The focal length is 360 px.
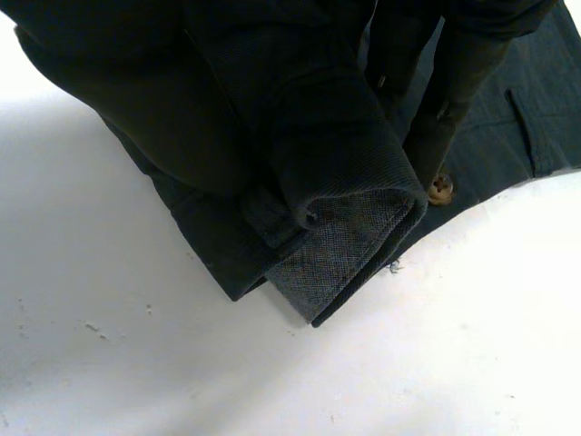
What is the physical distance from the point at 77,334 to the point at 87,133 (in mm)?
71

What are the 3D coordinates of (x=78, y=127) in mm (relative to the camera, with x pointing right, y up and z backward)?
(-76, 32, -129)

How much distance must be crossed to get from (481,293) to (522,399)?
0.06m

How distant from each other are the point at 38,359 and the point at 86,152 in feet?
0.23

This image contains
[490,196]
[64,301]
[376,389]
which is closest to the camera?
[64,301]

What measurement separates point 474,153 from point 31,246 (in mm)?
215

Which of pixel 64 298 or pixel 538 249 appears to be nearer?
pixel 64 298

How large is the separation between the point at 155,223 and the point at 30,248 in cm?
4.1

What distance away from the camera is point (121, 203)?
5.05 inches

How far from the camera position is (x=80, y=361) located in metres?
0.12

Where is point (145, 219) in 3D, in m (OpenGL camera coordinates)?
(-0.052, -0.002, -0.130)

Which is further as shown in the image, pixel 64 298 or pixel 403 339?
pixel 403 339

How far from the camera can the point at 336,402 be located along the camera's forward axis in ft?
0.46

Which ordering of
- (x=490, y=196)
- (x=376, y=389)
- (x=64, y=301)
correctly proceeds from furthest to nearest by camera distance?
(x=490, y=196), (x=376, y=389), (x=64, y=301)

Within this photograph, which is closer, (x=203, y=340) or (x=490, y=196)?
(x=203, y=340)

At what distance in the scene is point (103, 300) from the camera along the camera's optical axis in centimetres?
12.3

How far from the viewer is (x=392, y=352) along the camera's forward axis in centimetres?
15.5

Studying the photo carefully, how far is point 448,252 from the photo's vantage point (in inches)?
7.24

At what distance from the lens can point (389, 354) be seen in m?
0.15

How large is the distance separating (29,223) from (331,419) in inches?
5.14

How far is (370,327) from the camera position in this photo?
15.3 centimetres

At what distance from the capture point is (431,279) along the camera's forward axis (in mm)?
175

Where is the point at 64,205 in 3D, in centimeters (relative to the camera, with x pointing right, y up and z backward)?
(-7.7, 0.3, -12.3)
